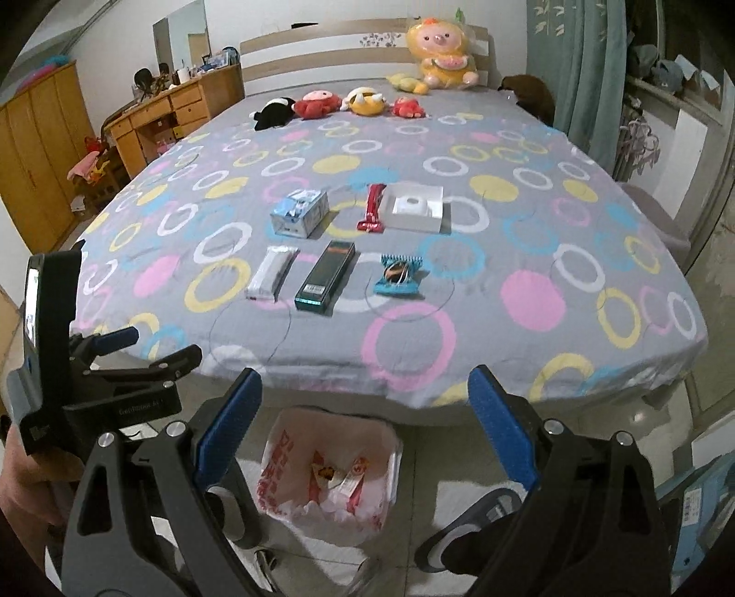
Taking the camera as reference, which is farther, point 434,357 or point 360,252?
point 360,252

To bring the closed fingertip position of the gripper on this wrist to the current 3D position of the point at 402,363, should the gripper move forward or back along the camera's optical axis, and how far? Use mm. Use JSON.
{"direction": "forward", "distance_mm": 156}

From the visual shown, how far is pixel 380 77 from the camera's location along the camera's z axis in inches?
59.61

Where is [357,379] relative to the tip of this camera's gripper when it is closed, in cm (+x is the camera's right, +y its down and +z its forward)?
(-1.2, 5.3, 16.0)

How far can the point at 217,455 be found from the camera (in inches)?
2.67

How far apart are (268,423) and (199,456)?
70.0 cm

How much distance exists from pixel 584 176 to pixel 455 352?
703 millimetres

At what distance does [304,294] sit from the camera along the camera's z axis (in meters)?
0.32

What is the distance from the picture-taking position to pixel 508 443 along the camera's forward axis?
75 millimetres

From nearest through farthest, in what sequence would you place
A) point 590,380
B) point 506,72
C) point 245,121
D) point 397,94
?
point 590,380 < point 245,121 < point 397,94 < point 506,72

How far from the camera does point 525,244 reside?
1.290 feet

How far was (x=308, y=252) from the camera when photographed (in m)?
0.40

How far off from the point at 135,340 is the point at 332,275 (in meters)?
0.24

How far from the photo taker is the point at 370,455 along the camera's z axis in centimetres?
57.9

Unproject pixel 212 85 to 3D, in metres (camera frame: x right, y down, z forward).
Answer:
(-1.046, -1.411, 1.293)

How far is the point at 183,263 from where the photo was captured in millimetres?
409

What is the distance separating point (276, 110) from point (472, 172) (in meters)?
0.84

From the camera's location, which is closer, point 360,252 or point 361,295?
point 361,295

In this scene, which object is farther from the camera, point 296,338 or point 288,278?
point 288,278

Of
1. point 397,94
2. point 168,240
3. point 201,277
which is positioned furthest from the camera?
point 397,94

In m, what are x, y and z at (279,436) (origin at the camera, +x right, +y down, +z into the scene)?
(-0.161, 0.262, 0.460)

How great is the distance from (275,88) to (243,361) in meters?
2.13

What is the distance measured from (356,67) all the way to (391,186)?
1.69 m

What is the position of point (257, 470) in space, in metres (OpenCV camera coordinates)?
(-0.279, 0.445, 0.578)

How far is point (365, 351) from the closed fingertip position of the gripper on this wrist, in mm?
166

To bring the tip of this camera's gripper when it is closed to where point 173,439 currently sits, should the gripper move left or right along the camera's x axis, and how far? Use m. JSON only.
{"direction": "left", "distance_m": 0.059}

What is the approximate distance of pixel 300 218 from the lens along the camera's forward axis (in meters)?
0.40
